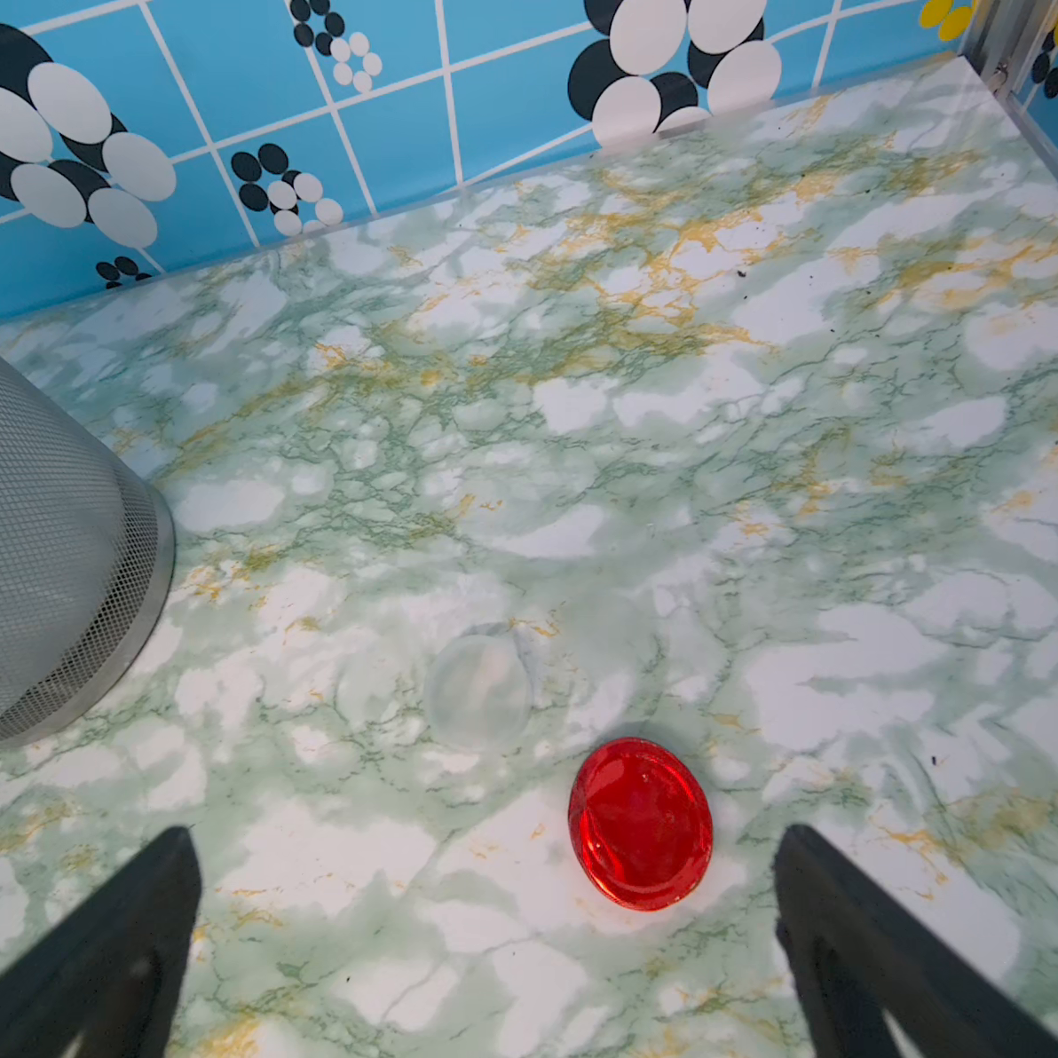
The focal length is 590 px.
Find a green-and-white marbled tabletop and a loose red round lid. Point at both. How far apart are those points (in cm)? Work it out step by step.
Green-and-white marbled tabletop: pixel (785, 462), depth ≈ 33.4 cm
Loose red round lid: pixel (643, 824), depth ≈ 26.1 cm
Offset in the image plane ≈ 18.4 cm
Depth offset = 33.4 − 26.1 = 7.3 cm
Distance = √(offset in the image plane² + depth offset²) = √(18.4² + 7.3²) = 19.8 cm
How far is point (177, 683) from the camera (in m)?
0.36
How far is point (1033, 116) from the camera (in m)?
0.45
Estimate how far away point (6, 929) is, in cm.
31.4
